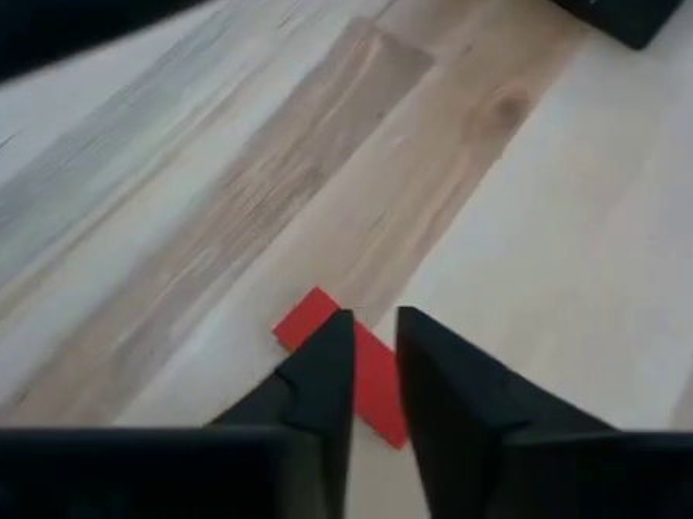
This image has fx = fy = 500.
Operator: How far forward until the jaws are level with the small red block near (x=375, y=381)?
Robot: Something like 3.3 cm.
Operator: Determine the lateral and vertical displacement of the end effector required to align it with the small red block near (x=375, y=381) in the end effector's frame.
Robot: Move 0.3 cm to the right and 3.6 cm down.
